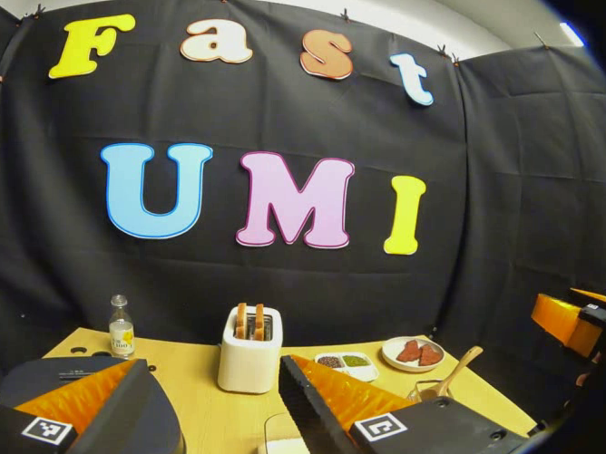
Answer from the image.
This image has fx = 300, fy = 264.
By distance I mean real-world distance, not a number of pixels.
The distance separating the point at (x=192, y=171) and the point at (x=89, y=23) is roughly 81.5 centimetres.
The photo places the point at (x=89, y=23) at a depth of 57.9 centimetres.
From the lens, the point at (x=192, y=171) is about 75.9 centimetres away.
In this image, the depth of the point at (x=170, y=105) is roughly 72.5 centimetres.
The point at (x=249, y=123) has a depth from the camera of 79.2 centimetres.
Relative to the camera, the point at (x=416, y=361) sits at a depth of 71.1 centimetres.
